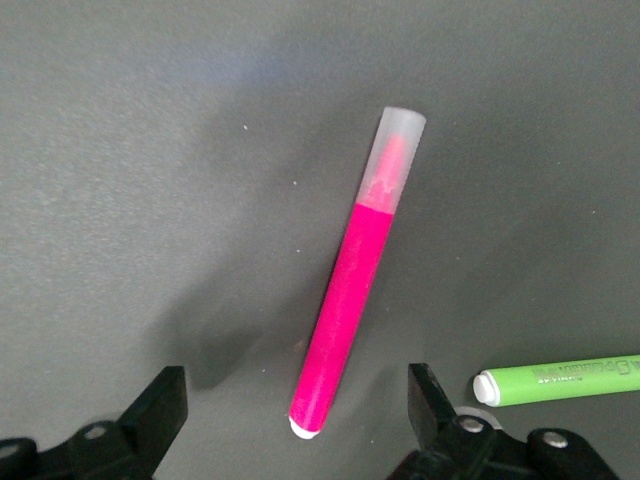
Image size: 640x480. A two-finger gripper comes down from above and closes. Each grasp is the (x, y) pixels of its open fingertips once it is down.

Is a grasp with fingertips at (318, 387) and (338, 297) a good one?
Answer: No

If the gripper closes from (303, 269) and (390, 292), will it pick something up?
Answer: Yes

